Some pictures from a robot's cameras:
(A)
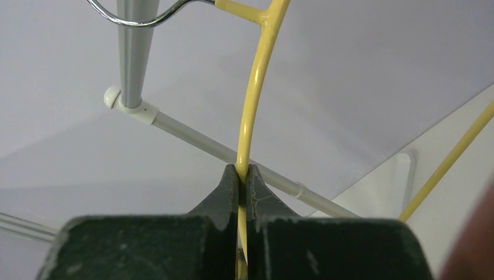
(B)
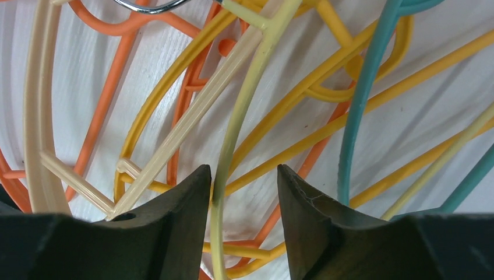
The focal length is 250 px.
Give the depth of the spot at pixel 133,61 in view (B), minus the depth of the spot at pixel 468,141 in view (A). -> -279 mm.
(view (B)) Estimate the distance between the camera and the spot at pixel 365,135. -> 167 mm.
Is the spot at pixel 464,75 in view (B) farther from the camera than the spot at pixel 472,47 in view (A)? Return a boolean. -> False
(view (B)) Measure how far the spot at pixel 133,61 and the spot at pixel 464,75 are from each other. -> 207 mm.
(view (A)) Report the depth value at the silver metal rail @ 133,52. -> 169 mm.
